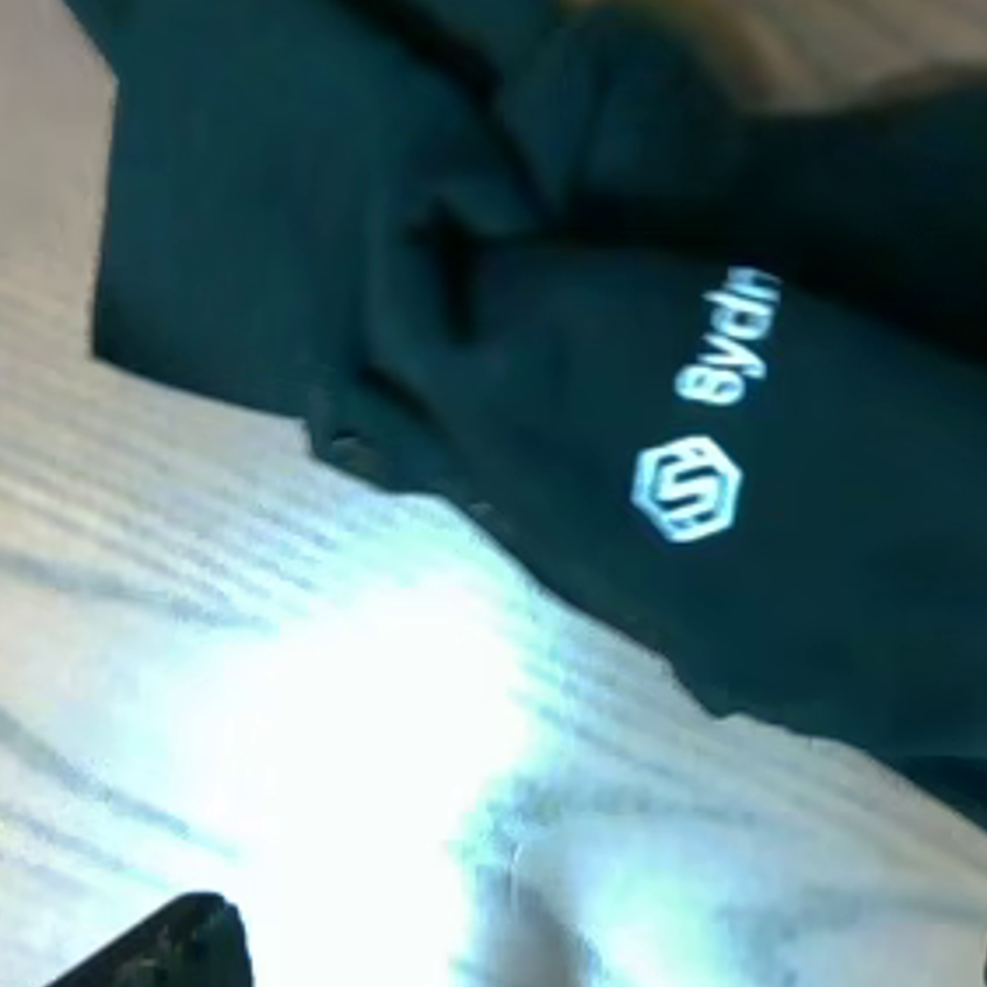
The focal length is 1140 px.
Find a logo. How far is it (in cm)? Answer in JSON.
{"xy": [680, 477], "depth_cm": 25.5}
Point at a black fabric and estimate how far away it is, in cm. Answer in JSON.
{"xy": [470, 246], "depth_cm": 27.7}
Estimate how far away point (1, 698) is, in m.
0.316
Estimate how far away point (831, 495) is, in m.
0.251
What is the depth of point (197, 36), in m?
0.275
